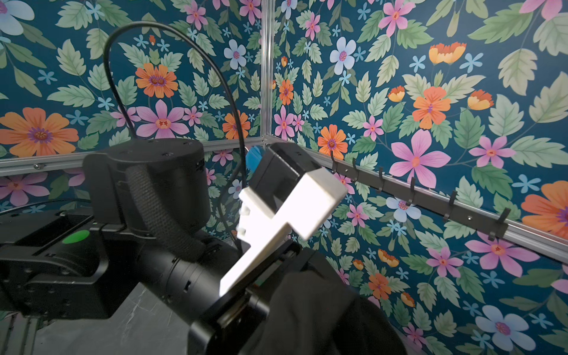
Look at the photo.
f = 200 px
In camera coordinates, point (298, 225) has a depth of 3.9 inches.
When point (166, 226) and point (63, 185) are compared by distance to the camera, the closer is point (166, 226).
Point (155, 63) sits 22.2 inches from the camera.
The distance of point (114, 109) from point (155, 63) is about 6.4 inches.
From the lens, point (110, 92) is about 20.4 inches away.
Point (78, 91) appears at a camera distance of 19.0 inches.
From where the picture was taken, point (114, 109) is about 20.9 inches away.
